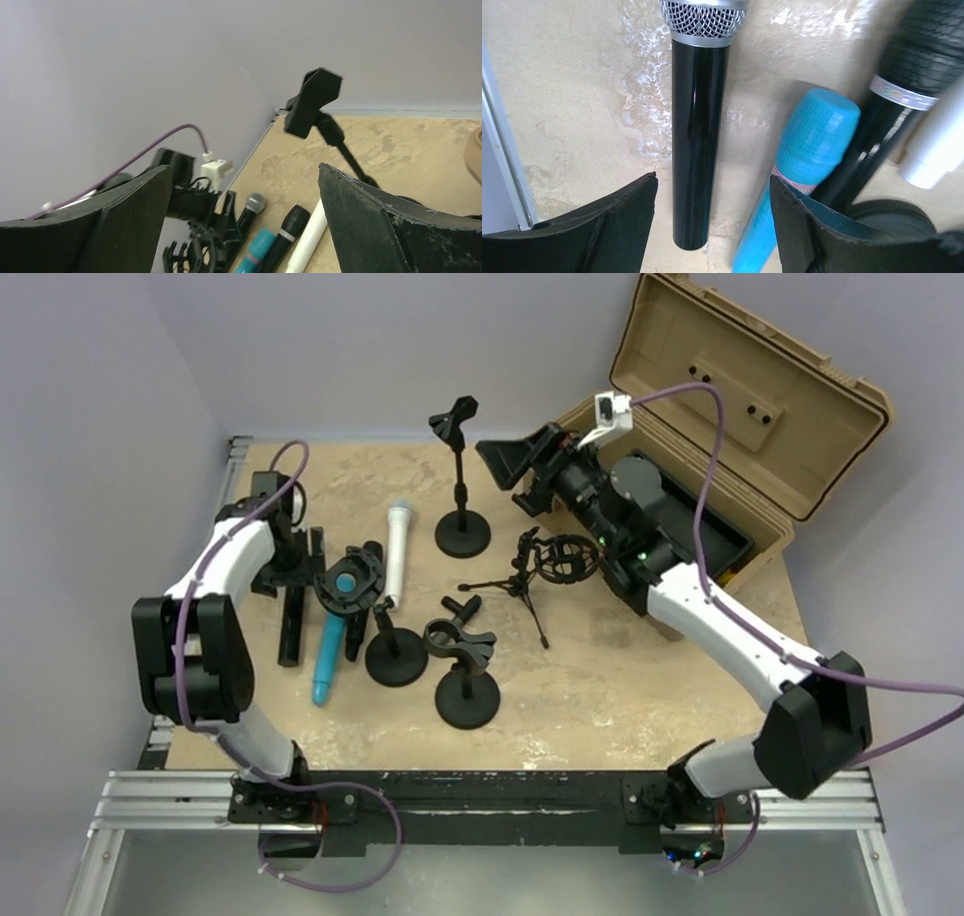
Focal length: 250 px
Input: Align with the silver-headed black microphone at (698, 142): left or right?
Output: Left.
Input: How much approach distance remains between the fingertips and the silver-headed black microphone at (698, 142)?
Output: 1.1 inches.
